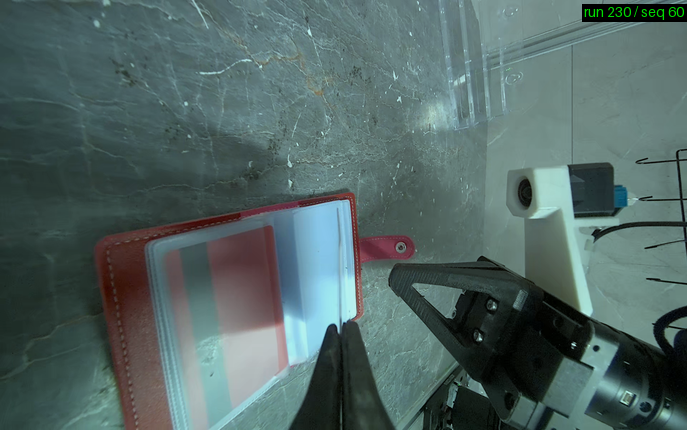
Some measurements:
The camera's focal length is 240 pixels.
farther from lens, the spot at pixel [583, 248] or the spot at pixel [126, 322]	The spot at pixel [583, 248].
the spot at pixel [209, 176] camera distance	127 millimeters.
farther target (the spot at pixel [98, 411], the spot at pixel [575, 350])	The spot at pixel [575, 350].
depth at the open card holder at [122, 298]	96 millimeters.
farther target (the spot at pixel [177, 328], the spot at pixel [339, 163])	The spot at pixel [339, 163].
